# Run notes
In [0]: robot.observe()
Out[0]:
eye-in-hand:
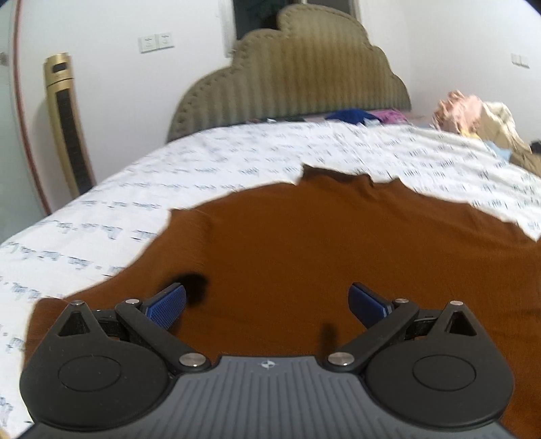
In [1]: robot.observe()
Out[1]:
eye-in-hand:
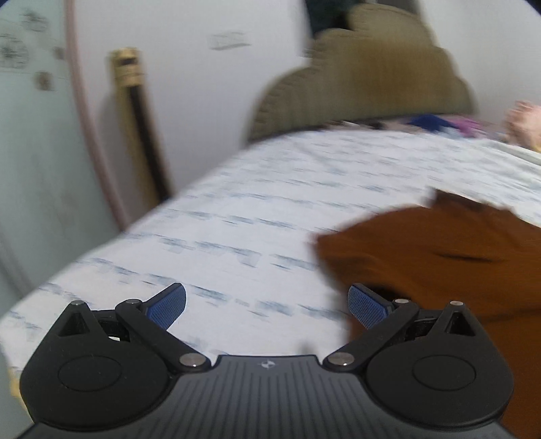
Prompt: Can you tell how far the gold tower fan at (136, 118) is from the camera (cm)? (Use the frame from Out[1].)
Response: 78.4 centimetres.

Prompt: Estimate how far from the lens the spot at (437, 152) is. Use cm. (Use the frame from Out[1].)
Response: 51.6 centimetres.

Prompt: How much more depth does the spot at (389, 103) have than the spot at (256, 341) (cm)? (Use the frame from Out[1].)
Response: 107.0 centimetres.

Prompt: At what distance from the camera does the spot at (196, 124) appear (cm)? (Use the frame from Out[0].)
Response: 114.7 centimetres.

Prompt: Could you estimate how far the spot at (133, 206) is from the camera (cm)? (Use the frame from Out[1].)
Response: 114.2 centimetres.

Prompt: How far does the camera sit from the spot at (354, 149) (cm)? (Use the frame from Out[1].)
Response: 57.5 centimetres.

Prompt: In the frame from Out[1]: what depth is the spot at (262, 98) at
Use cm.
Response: 110.1 centimetres.

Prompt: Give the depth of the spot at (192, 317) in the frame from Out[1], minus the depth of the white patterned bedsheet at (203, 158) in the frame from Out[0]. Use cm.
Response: -28.9 centimetres.

